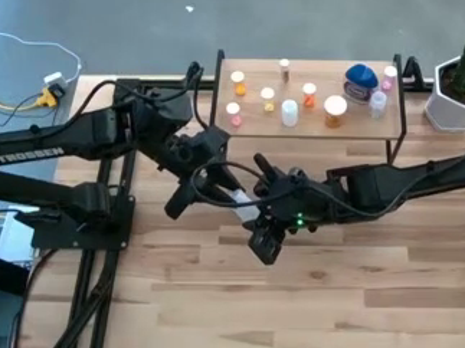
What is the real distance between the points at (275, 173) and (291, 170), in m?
0.08
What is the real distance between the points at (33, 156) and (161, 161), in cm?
18.6
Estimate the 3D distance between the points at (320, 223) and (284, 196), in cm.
9.6
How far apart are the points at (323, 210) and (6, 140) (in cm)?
47.7
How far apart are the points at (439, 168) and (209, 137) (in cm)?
35.2
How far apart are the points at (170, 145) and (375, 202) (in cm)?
34.1
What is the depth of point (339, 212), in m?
0.65
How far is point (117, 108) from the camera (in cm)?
72.4
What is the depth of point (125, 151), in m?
0.71
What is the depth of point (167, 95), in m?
0.70
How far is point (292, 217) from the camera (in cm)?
73.0
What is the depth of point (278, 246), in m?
0.73
